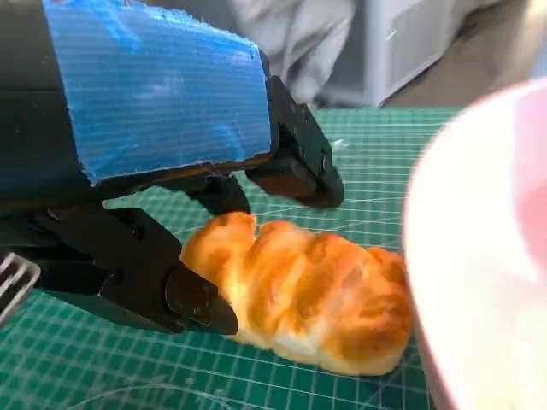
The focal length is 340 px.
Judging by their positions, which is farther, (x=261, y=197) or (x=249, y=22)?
(x=249, y=22)

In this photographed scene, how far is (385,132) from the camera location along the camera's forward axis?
28.6 centimetres

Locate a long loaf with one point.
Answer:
(316, 295)

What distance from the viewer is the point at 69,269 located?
0.245ft

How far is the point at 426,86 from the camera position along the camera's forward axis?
1555mm

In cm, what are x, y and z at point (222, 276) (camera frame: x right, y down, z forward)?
(-2.0, 2.7, 13.3)

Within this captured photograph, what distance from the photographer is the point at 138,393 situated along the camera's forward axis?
0.16 m

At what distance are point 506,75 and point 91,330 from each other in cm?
188.7

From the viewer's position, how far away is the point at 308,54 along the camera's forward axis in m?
1.22

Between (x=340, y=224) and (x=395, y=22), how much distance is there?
1.43 metres

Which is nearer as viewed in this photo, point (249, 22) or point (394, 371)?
point (394, 371)

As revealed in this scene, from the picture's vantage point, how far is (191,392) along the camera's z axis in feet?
0.52

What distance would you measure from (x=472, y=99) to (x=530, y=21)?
93.6 centimetres

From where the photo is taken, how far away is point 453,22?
1666 millimetres

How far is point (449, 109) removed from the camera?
29.7 cm

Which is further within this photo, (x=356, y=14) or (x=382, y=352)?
(x=356, y=14)

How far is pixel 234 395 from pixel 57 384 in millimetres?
94

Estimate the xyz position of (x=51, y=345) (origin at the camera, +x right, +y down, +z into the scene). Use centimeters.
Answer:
(-12.4, 7.8, 18.6)
